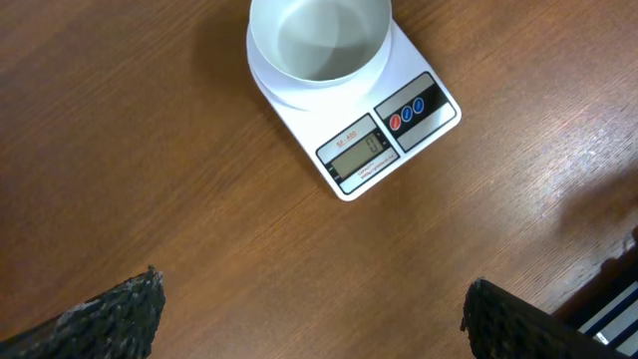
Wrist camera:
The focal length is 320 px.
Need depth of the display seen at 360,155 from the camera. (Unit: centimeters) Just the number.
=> 32.5
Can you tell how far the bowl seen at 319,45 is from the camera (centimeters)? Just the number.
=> 31.3
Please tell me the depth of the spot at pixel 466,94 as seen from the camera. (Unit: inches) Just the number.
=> 13.5
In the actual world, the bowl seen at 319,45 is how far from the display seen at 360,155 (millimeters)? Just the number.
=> 114
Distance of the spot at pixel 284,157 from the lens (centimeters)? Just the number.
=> 34.7
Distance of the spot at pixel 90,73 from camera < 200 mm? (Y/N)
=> N
